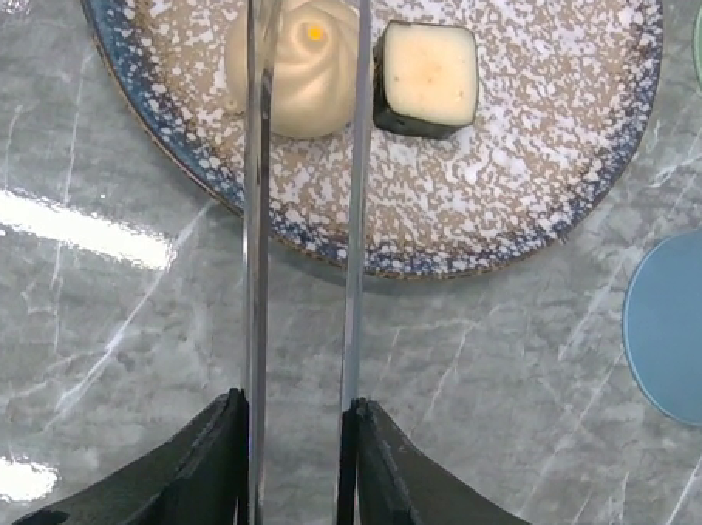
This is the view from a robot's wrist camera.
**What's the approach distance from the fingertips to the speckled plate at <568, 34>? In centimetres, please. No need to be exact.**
23 centimetres in the pointing direction.

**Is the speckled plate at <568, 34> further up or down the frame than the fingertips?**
The speckled plate at <568, 34> is further up in the frame.

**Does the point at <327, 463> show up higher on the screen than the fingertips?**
No.

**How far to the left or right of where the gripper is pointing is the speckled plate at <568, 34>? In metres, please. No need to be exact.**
Roughly 0.12 metres to the right.

